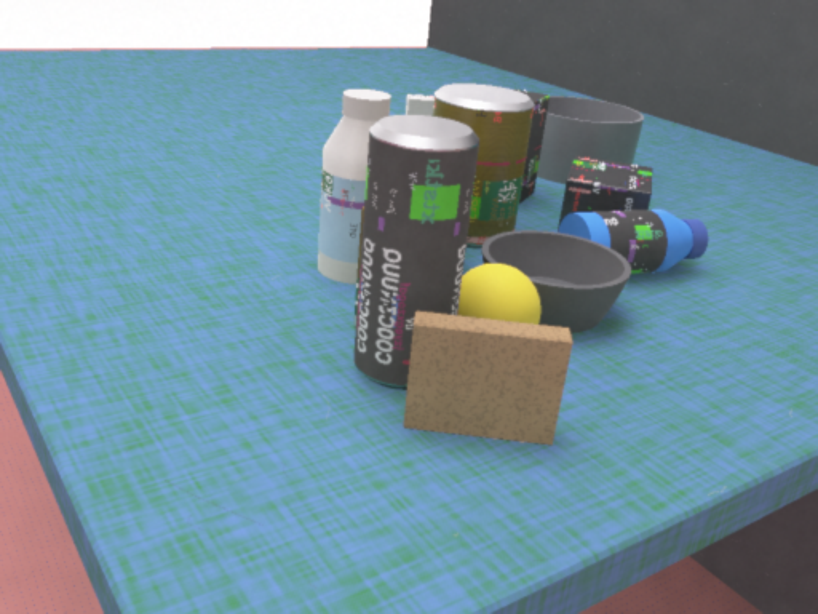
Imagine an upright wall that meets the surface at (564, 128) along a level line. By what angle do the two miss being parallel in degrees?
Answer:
0
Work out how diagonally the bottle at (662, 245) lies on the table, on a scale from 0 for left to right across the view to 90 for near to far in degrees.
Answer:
20
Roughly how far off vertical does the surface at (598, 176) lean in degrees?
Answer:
89
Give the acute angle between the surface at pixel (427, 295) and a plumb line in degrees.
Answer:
0
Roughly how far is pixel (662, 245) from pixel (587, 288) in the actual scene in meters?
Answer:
0.129
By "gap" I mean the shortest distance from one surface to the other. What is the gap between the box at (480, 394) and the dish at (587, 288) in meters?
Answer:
0.098
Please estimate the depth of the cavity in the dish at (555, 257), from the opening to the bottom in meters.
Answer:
0.029
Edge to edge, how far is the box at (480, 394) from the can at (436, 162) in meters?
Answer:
0.018
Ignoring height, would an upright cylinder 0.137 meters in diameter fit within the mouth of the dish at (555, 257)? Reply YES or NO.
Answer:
NO
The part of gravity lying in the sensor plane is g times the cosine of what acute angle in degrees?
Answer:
26
